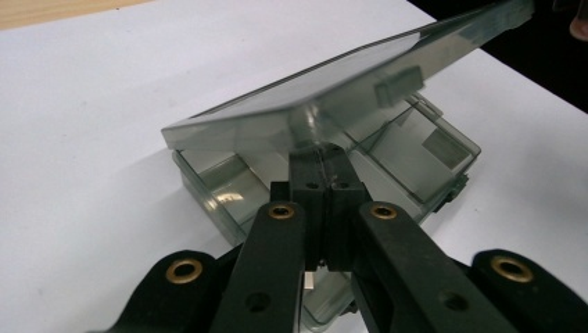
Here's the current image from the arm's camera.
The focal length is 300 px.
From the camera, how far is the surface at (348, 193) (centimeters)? 8.2 centimeters.
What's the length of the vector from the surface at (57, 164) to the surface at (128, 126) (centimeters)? 5.2 centimeters.
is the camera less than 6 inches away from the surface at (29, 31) No.
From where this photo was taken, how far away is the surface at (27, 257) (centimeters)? 16.8 centimeters.
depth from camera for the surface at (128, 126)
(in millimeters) 231 millimeters.
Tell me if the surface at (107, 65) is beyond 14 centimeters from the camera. Yes.
